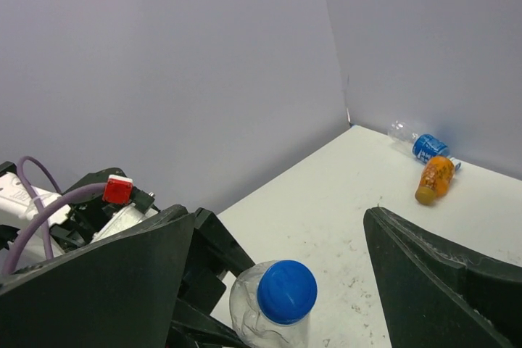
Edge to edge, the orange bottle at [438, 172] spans 2.4 in.
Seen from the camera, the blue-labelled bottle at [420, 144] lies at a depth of 31.7 in.
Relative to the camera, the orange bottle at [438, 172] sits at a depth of 27.7 in.
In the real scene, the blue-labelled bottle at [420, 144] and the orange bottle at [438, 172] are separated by 4.9 in, point to point.
